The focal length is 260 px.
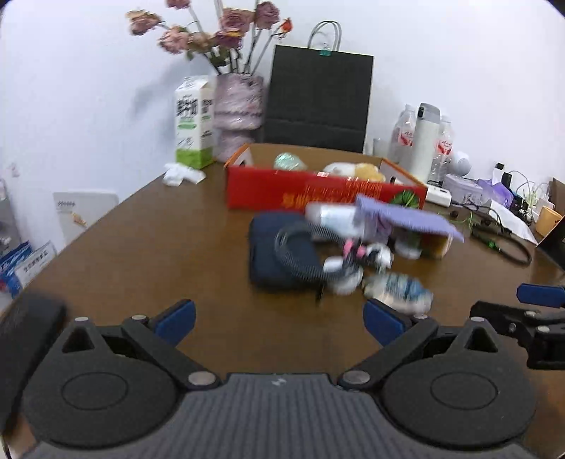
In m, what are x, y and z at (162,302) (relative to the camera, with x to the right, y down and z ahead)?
(-0.110, 0.061, 0.224)

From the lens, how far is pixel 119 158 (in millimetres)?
790

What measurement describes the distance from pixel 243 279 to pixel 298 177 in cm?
18.6

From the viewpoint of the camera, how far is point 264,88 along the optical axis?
0.604 m

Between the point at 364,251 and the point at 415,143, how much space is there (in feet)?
1.592

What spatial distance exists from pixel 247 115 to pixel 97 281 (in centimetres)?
51.8

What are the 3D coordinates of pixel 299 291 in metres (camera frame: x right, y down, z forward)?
(0.019, 0.053, 0.257)

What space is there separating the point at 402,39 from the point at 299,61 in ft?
1.123

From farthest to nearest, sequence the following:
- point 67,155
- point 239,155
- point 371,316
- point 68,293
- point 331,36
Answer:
point 67,155 > point 331,36 > point 239,155 > point 68,293 > point 371,316

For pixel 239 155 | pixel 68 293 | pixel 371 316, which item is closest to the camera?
pixel 371 316

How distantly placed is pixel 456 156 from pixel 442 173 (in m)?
0.070

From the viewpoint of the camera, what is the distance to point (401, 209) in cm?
32.9

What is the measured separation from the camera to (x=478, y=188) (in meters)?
0.530

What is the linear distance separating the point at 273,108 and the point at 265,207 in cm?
32.9

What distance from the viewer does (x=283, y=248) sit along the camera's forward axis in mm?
248

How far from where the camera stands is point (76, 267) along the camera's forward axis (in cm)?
24.8

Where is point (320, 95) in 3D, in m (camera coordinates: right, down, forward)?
(0.097, -0.345, 0.570)

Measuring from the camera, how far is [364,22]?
1.756 feet

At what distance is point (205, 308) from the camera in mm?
226

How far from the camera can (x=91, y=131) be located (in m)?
0.740

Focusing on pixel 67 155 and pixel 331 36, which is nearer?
pixel 331 36

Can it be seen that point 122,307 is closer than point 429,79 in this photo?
Yes

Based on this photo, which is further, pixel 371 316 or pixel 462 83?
pixel 462 83
